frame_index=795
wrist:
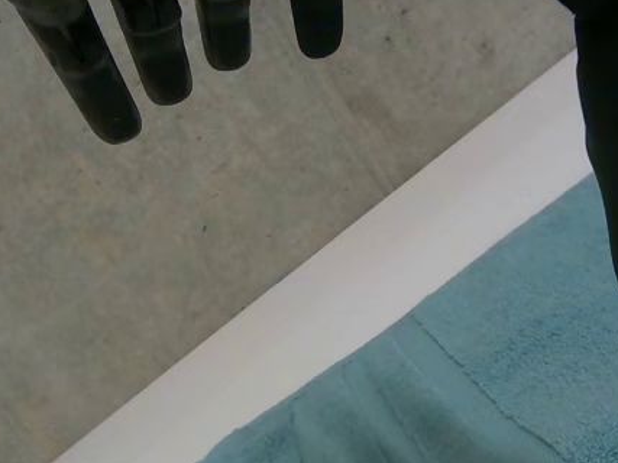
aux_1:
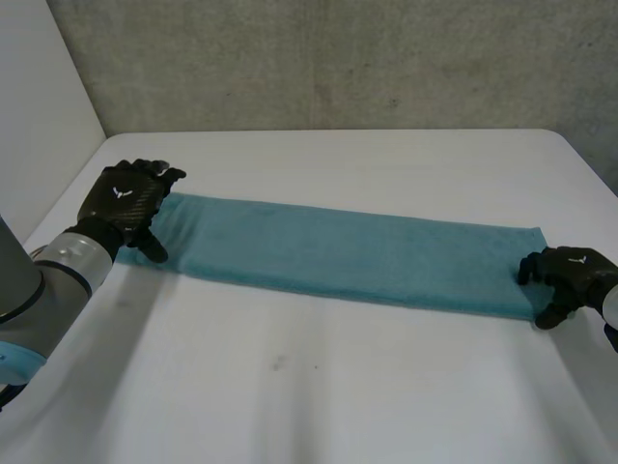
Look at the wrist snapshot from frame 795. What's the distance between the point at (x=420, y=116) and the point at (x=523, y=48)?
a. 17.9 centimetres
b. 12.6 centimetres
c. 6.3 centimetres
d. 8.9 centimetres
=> a.
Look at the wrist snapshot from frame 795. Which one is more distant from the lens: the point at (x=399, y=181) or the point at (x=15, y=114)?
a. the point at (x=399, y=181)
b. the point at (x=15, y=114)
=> a.
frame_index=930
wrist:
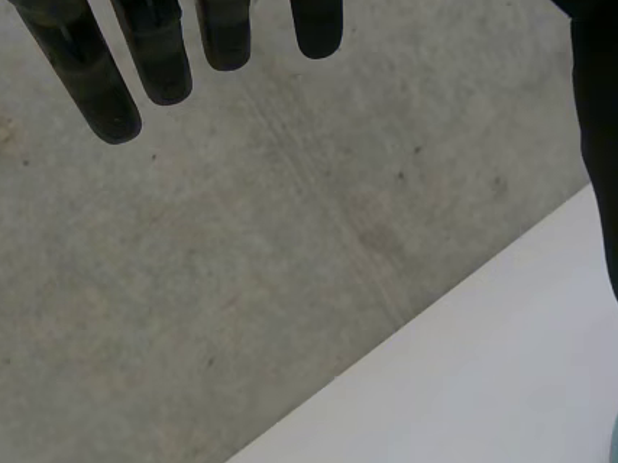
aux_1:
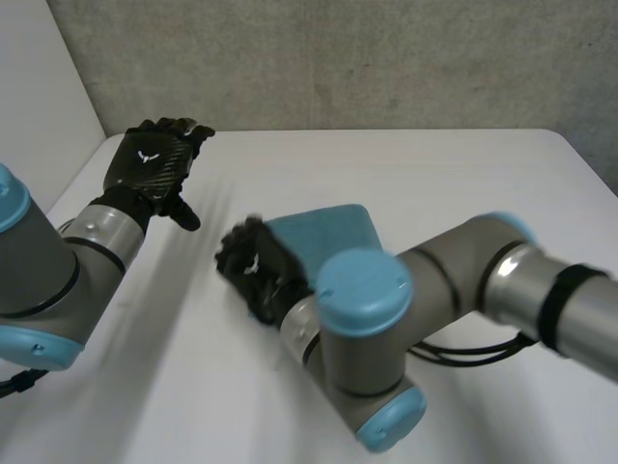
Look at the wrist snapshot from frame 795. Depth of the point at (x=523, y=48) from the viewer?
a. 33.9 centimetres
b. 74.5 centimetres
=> b.
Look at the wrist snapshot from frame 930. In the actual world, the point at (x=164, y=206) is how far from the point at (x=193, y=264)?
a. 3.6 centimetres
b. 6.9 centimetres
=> b.
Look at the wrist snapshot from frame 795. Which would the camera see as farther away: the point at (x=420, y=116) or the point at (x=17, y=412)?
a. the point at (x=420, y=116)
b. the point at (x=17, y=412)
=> a.
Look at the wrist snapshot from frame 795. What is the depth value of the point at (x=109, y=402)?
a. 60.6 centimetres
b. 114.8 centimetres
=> a.
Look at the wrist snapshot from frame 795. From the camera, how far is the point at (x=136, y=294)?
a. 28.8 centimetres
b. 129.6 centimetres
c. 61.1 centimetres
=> c.
